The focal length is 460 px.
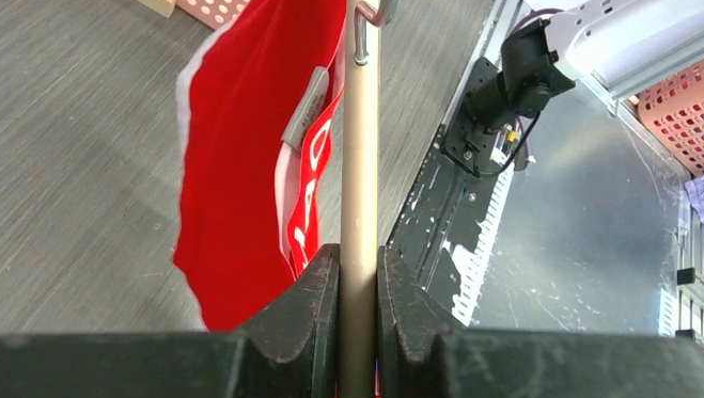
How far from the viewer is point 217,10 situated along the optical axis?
45.1 centimetres

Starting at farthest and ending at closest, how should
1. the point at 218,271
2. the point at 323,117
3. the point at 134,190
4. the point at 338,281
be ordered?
1. the point at 134,190
2. the point at 218,271
3. the point at 323,117
4. the point at 338,281

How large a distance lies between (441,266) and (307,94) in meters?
0.380

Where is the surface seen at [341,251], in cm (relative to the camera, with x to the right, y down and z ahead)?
(-0.3, 1.4, 12.2)

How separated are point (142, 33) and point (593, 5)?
0.456 m

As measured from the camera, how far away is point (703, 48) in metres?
0.722

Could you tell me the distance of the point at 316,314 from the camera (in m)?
0.089

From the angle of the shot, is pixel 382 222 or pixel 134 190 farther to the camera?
pixel 382 222

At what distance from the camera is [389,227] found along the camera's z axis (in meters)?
0.508

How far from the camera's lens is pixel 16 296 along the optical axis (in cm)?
32.9

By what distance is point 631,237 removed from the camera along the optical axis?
2.406 ft

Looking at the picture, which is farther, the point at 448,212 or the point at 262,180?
the point at 448,212

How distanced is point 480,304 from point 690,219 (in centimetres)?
58.7

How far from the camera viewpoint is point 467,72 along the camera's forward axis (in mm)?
666

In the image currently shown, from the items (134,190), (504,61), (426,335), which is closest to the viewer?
(426,335)

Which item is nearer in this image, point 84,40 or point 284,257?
point 284,257

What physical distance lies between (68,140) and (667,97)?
0.933m

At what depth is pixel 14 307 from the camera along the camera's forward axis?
1.070 feet

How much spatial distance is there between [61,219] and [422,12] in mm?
530

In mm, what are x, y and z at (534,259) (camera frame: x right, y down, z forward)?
(241, 80, 601)

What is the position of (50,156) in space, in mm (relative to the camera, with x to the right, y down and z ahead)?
(-240, -34, 369)

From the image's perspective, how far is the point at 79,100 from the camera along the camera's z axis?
1.293ft

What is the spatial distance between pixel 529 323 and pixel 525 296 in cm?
3.4
